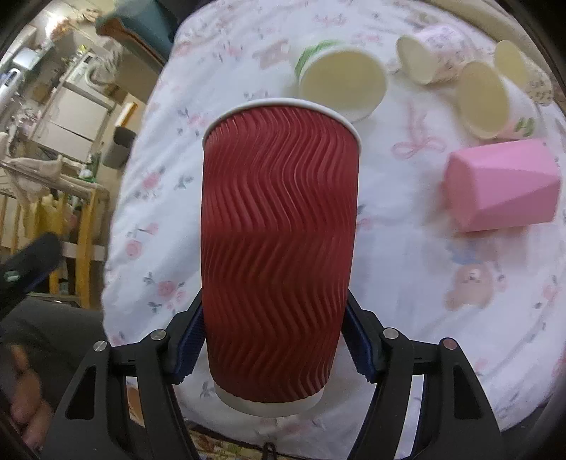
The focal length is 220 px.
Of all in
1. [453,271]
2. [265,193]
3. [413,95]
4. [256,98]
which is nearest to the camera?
[265,193]

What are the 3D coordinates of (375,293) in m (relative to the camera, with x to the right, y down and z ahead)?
(0.067, 0.038, 0.130)

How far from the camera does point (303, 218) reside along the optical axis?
2.89 inches

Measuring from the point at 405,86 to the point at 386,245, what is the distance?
0.158 metres

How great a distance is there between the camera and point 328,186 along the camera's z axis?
0.076 meters

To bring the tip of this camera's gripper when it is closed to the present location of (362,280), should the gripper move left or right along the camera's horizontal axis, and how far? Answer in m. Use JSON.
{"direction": "right", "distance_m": 0.058}

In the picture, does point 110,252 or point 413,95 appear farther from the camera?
point 110,252

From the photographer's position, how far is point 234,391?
0.077 m

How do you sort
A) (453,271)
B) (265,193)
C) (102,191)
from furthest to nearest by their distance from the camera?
1. (102,191)
2. (453,271)
3. (265,193)

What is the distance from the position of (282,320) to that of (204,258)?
4.0 cm

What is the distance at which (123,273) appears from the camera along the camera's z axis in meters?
0.188

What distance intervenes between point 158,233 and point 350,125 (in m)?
0.188

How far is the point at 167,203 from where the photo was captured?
0.658 ft

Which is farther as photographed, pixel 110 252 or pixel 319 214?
pixel 110 252

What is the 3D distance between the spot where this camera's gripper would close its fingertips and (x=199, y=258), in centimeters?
8.4

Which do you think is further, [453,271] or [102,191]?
[102,191]

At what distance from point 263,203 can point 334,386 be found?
0.129m

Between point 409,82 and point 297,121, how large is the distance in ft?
0.586

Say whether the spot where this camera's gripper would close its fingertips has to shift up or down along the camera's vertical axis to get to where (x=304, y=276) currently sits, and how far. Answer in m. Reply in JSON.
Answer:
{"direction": "up", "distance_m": 0.022}

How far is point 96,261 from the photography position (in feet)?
3.552

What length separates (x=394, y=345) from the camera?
67 mm

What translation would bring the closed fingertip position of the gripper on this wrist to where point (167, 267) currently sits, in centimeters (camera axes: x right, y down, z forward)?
(-9.9, -0.8, 5.1)

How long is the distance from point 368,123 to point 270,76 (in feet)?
0.423

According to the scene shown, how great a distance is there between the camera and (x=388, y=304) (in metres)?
0.124

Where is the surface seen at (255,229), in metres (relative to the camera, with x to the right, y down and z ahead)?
(-0.006, -0.002, 0.074)

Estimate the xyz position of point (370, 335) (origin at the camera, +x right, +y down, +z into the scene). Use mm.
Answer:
(38, 40, 75)

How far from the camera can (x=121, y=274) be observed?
0.188m
